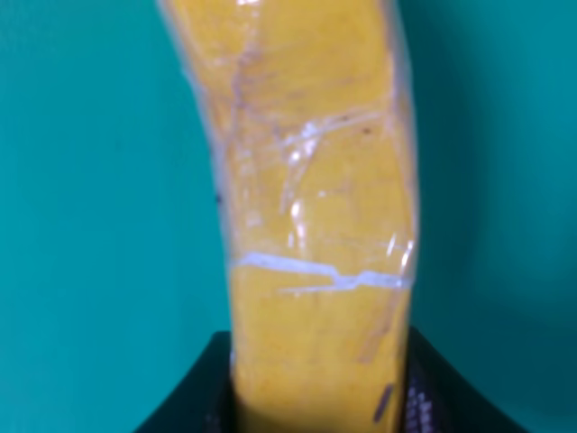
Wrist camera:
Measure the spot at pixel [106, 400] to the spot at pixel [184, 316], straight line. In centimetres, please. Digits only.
4.9
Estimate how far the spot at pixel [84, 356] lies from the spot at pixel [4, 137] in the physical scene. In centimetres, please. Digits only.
9.0
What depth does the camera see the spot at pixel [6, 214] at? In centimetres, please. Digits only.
20.7
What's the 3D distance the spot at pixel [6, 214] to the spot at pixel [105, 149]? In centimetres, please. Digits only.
4.5
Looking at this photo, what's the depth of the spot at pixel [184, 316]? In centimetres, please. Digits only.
22.1
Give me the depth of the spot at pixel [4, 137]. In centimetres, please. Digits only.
20.1
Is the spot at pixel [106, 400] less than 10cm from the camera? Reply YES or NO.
NO
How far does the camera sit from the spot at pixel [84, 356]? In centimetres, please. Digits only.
22.3
